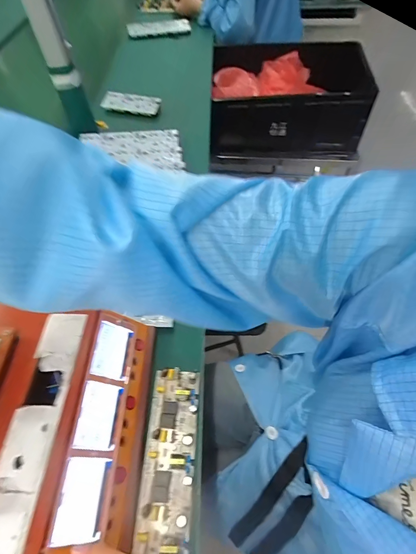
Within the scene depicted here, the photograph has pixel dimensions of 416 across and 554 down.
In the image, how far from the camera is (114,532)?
0.33 m

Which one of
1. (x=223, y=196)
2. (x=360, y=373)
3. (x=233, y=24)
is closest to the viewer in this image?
(x=223, y=196)

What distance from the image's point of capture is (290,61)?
1075mm

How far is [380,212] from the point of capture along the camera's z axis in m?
0.17

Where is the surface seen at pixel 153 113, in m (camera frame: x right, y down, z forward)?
(-0.148, -0.444, 0.805)

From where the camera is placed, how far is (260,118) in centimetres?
103.0

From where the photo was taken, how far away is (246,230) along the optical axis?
199 millimetres

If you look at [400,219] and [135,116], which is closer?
[400,219]

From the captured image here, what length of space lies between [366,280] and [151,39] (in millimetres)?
1328

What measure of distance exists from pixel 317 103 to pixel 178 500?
1.09 metres

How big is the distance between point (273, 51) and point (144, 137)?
66.3 centimetres

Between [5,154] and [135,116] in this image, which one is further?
[135,116]

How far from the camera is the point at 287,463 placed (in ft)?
1.47

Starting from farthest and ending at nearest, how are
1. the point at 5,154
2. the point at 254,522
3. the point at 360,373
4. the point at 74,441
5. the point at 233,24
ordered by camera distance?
1. the point at 233,24
2. the point at 254,522
3. the point at 74,441
4. the point at 360,373
5. the point at 5,154

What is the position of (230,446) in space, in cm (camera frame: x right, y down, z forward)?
(4.0, 30.3, 53.2)

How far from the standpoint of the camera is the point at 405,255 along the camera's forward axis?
17.0 cm

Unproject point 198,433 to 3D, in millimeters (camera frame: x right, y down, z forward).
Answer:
(-12, 210, 399)

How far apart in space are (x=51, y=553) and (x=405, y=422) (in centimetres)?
32.5

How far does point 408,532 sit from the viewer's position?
190 millimetres

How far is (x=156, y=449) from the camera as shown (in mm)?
385

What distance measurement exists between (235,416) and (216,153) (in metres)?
0.94

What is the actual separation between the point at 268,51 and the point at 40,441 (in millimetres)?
1238

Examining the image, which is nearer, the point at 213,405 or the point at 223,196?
the point at 223,196
